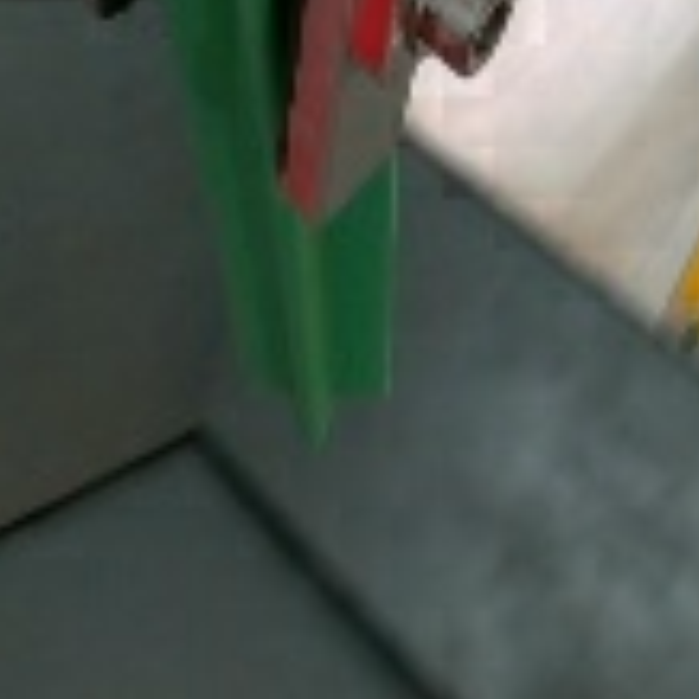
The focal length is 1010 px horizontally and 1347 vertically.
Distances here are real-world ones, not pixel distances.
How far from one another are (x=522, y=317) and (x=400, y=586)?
142 mm

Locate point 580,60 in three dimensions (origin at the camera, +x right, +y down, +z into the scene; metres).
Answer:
(0.150, -0.145, 0.694)

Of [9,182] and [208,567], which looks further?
[208,567]

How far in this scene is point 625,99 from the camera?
2.245 feet

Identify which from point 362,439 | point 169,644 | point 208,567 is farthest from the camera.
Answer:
point 362,439

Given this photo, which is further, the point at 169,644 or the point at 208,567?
the point at 208,567

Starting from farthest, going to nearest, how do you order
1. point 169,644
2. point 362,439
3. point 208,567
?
1. point 362,439
2. point 208,567
3. point 169,644

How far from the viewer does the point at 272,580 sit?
1.875 feet

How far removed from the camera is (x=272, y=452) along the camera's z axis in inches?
23.94

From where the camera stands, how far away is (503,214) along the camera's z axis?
646mm

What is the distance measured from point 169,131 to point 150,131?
18mm

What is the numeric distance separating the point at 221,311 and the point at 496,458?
7.15 inches

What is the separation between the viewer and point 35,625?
0.47 meters

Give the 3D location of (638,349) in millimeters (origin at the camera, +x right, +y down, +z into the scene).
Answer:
(161, -1, 610)

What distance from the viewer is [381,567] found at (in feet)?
1.90

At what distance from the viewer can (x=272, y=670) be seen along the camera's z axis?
1.728ft

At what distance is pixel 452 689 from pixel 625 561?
0.345ft

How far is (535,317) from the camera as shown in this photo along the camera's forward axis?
0.62 m

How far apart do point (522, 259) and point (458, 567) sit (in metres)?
0.15

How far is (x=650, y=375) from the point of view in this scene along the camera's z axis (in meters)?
0.60

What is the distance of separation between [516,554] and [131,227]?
25.5 centimetres

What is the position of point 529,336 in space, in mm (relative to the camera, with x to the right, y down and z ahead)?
(102, -7, 617)

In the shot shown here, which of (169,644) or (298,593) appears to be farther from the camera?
(298,593)
